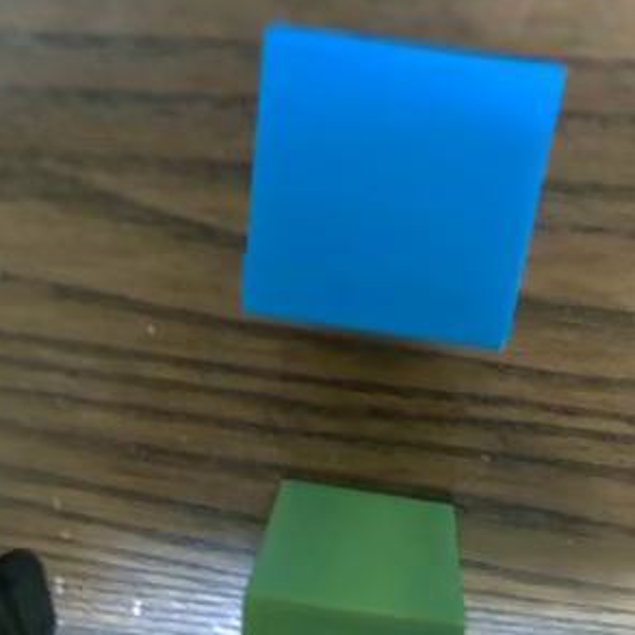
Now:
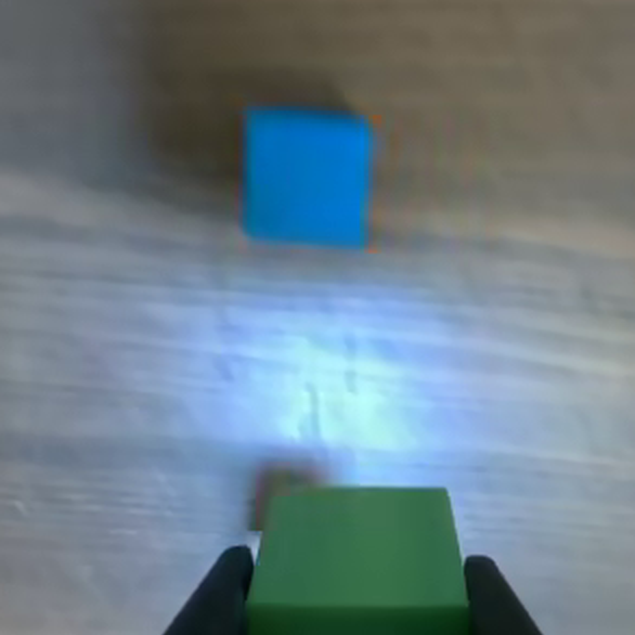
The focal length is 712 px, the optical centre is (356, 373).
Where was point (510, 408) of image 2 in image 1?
out of view
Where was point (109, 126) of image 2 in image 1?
[0, 66]
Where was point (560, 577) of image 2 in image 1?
out of view
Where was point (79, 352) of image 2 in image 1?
out of view
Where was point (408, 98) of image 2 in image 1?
[597, 34]
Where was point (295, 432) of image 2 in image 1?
hidden
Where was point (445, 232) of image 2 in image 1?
out of view
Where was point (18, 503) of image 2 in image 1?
out of view
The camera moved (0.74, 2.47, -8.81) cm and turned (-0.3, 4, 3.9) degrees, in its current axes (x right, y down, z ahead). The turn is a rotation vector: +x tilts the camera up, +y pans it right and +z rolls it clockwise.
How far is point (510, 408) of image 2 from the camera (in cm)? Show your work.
Match in image 1: out of view, so can't triangulate
Depth ≈ 20.1 cm
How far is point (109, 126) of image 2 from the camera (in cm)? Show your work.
Match in image 1: (0, 66)
Lens distortion: small
With the camera's turn undone = (0, 66) rotated by (0.3, -4, -3.9) degrees = (-87, 77)
Parallax in x = -87 − 109 = -196 px
Pixels from centre = -87 − 356 = -443 px
Depth = (focal length × move right − pixels from centre × move ahead) / parallax = (712 × 0.74 − (-443) × (-8.81)) / (-196) = (526.88 − 3902.83) / (-196) = -3375.95 / (-196) = 17.2 cm
